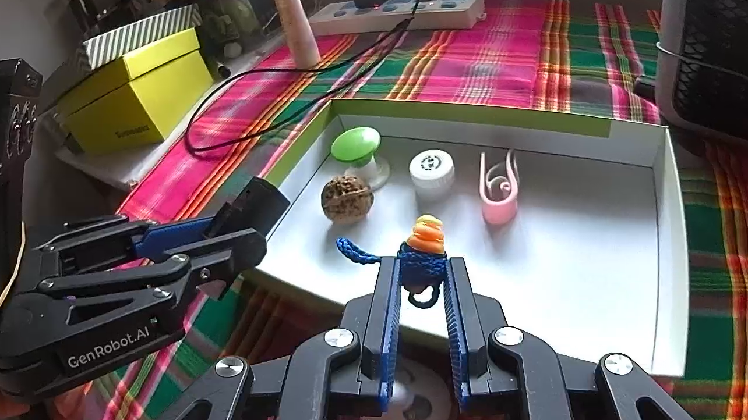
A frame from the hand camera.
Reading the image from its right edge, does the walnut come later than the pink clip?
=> Yes.
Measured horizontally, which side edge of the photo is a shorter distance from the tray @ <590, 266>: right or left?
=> Right.
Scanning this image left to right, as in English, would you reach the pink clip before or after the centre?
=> After.
